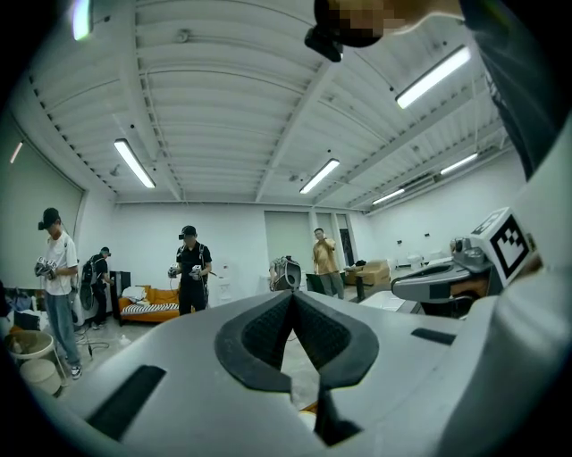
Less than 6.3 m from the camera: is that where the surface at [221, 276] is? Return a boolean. True
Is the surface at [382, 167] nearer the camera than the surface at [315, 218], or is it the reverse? The surface at [382, 167]
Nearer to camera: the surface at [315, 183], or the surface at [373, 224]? The surface at [315, 183]
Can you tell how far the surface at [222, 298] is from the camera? 2.37 m
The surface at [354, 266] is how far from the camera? 3.97 m
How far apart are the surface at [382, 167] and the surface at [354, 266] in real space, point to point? 2.98 m
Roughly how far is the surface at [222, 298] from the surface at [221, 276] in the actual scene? 0.46 m
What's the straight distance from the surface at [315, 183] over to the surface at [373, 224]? 4.06 m
